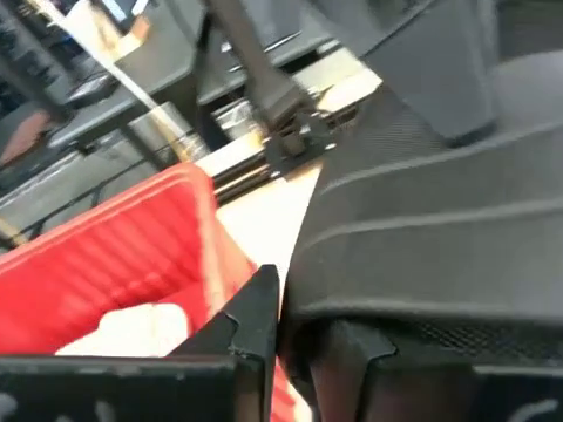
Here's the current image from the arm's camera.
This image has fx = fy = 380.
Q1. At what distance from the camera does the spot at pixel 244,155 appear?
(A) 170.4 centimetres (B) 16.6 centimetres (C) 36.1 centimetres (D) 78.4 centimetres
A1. D

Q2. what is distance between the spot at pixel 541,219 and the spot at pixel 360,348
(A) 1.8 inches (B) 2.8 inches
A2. A

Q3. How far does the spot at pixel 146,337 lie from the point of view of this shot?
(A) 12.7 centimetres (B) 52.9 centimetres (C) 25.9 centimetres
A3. B

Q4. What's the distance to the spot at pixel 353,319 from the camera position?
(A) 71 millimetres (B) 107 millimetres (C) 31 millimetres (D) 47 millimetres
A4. A

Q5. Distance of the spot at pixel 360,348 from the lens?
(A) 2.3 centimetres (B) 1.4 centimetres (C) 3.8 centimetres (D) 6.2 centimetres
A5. D

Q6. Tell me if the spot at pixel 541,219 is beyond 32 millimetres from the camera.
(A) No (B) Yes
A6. B

